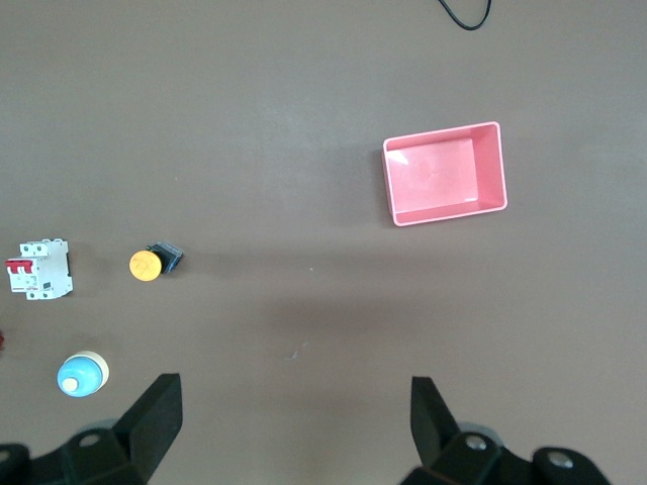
If I push the breaker from its right side, will it move toward the centre or away from the centre of the photo? Answer: away from the centre
If someone pokes the right side of the breaker from the camera's perspective, does it slide farther or closer with respect to the yellow button at pixel <145, 262>? Answer: farther
If a robot planned a grasp for the yellow button at pixel <145, 262> assuming it was the size of the breaker, would it overestimate or underestimate the object's width? Answer: overestimate
With only a small cloth at hand, which would be harder to cover completely, the breaker or the yellow button at pixel <145, 262>? Answer: the breaker
